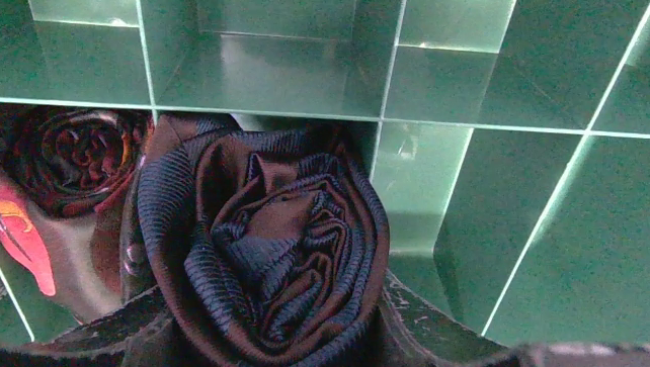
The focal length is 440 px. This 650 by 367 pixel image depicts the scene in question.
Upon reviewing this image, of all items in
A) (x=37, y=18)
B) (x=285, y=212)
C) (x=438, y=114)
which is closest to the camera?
(x=285, y=212)

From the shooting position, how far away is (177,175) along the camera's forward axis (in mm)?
103

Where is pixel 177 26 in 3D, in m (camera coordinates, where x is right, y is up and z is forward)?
(-0.045, 0.047, 0.133)

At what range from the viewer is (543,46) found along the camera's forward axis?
151 millimetres

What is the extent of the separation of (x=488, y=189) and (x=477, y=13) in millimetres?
69

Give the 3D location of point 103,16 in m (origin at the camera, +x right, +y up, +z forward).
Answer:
(-0.080, 0.060, 0.158)

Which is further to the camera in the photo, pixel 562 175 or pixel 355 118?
pixel 562 175

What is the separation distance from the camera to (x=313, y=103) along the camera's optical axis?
11.9 centimetres

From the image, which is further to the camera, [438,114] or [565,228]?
[565,228]

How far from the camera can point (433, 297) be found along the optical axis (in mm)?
213

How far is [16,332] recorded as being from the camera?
0.17 metres

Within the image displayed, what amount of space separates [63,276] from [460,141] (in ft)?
0.54

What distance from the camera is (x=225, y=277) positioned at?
9.0 centimetres

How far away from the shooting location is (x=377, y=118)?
11.7 centimetres

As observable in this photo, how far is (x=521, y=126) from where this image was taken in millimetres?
123

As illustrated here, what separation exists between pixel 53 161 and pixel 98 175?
0.54 inches

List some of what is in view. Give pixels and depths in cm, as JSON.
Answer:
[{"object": "green divided organizer", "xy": [593, 222], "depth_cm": 19.9}]

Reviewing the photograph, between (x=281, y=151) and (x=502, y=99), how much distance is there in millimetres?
72
